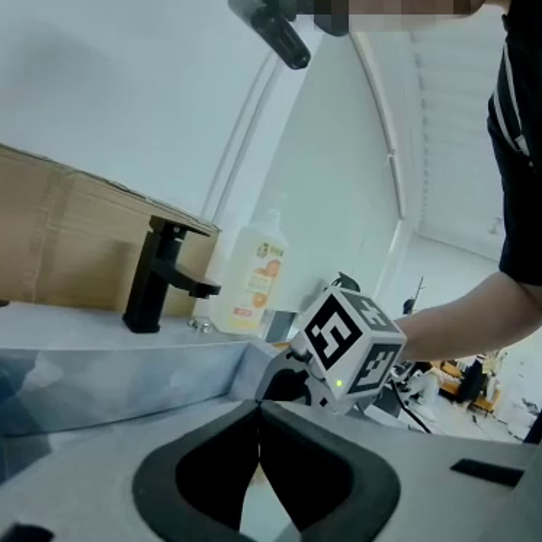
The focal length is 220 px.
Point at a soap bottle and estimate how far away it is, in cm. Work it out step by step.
Location: (255, 282)
Opposite edges: (228, 261), (278, 283)
Size in pixels = √((278 − 228)² + (283 − 261)²) = 55 px
Actual size ≈ 10.9 cm
Distance = focal length × actual size ÷ size in pixels = 220 × 10.9 ÷ 55 = 43.6 cm
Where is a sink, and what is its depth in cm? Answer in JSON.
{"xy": [82, 375], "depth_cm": 21.4}
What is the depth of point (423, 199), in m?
2.961
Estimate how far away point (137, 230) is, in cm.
33.3
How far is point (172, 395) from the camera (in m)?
0.335
